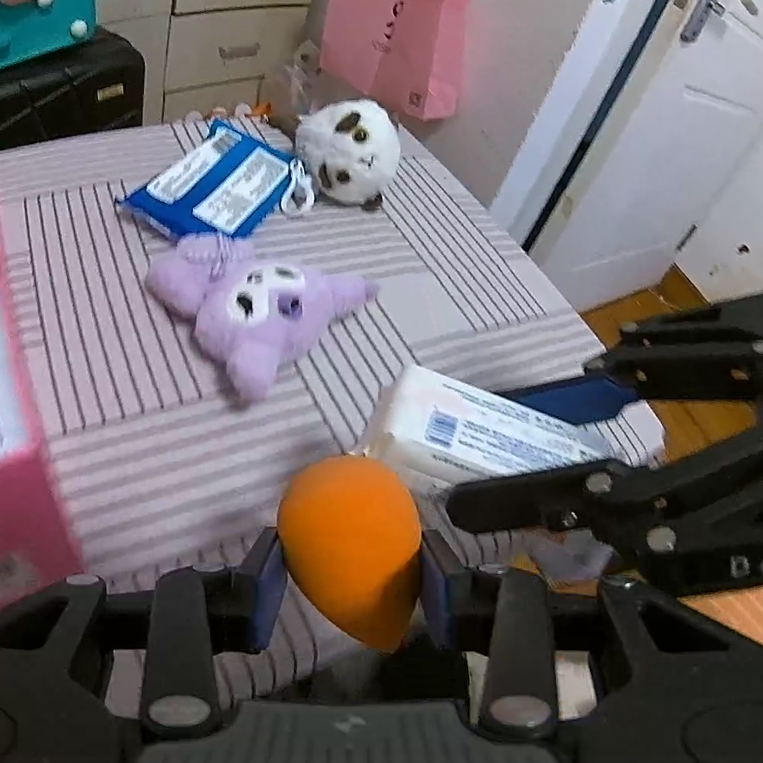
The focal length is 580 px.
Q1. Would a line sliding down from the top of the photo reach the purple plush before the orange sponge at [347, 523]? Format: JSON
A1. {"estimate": "yes"}

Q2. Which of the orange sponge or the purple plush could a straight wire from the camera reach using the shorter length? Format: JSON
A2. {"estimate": "the orange sponge"}

